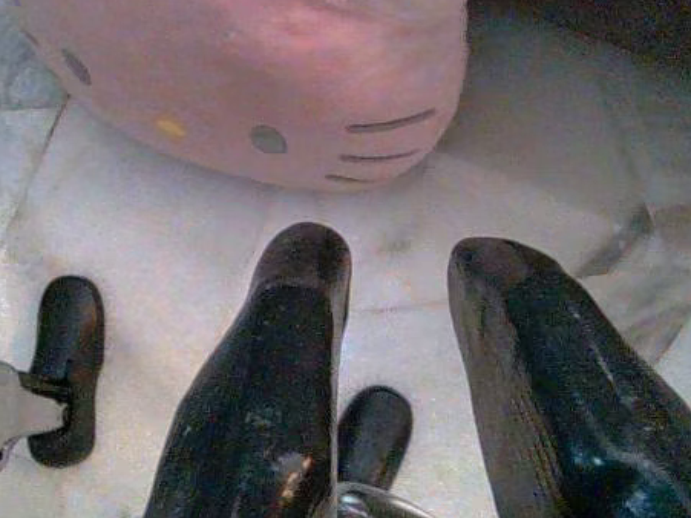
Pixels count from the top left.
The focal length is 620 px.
I'd like to know how much farther pixel (648,118) is than the pillow at pixel (236,11) from where the camera is. (in cm) Approx. 25.9 cm.
Pixel (481,172) is how far from the camera? (in cm) Approx. 65.0 cm.
Which is further off, pixel (409,127) or pixel (98,189)? Pixel (98,189).
what is distance of pixel (218,80) to the camera
(in cm) Approx. 44.8 cm.
What's the camera's distance to pixel (117,466)? (in cm) Approx. 64.0 cm.
Please compute the straight-line distance between pixel (648,118) and the pillow at pixel (236,11). (in cm) Approx. 46.5 cm.
